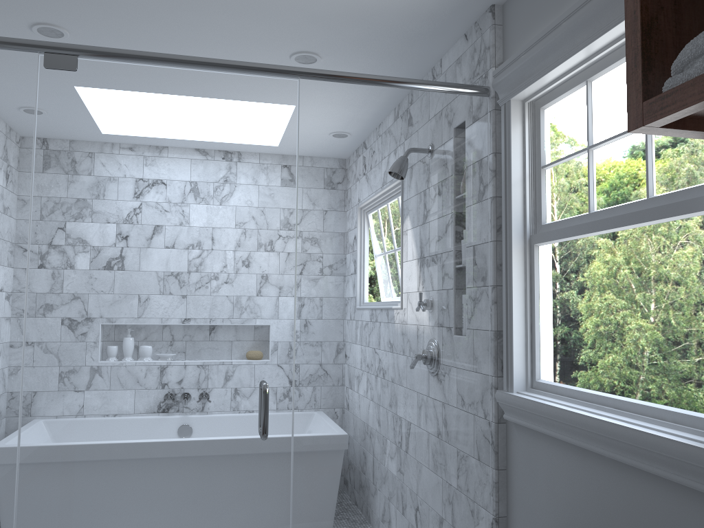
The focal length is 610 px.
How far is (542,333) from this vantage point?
469 cm

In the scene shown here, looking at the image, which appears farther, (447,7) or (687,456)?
(447,7)

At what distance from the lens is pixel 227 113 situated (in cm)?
715

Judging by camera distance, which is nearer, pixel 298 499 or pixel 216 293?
pixel 298 499

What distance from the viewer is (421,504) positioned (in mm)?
4709

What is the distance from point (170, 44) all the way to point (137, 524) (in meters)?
3.54

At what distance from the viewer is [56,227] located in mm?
6246

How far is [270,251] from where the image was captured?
21.9 feet

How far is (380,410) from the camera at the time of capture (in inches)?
216

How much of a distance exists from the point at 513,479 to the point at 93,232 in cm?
540

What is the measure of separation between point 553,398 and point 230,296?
4775mm

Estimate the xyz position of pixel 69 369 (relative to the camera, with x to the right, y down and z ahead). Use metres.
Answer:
(-2.60, 0.97, 5.61)

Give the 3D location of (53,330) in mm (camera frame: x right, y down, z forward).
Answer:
(-2821, 626, 5757)

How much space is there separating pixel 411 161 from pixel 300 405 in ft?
9.05

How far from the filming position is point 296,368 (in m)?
6.16

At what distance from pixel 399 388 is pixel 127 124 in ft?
13.7

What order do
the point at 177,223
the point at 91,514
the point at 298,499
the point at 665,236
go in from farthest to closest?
the point at 665,236
the point at 177,223
the point at 298,499
the point at 91,514

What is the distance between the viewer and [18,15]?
2.40 m

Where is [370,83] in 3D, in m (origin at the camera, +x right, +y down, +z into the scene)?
(0.07, -0.64, 2.17)

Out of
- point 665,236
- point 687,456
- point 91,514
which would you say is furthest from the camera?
point 665,236

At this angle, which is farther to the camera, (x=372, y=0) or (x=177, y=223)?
(x=177, y=223)

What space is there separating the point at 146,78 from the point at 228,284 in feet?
7.35

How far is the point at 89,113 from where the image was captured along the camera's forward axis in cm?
637
